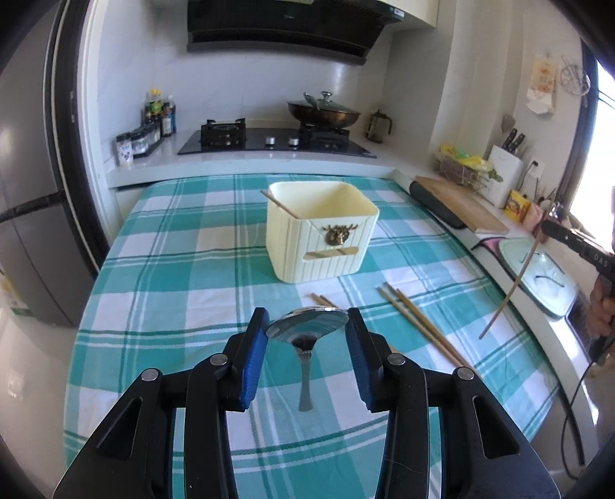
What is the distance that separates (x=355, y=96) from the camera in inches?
43.58

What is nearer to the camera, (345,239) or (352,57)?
(345,239)

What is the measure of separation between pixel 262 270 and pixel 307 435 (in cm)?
27.4

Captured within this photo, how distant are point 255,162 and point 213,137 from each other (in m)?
0.28

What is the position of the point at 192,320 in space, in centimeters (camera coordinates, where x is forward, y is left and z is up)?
(30.8, 16.3, -9.7)

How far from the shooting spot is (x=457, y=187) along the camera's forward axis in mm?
751

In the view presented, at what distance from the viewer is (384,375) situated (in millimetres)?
72

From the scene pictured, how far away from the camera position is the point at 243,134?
0.85 metres

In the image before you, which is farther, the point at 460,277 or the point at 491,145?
the point at 491,145

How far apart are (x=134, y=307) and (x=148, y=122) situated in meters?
0.93

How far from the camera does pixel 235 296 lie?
354mm

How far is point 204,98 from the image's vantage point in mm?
928

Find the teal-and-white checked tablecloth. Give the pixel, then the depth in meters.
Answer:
(173, 269), 0.375 meters

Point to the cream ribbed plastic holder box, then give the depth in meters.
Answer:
(321,234), 0.339 meters

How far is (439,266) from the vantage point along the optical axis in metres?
0.48

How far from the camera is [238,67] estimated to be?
0.87 meters

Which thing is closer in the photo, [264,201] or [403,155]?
[264,201]

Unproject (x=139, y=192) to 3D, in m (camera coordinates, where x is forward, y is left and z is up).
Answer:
(0.622, 0.543, 0.203)
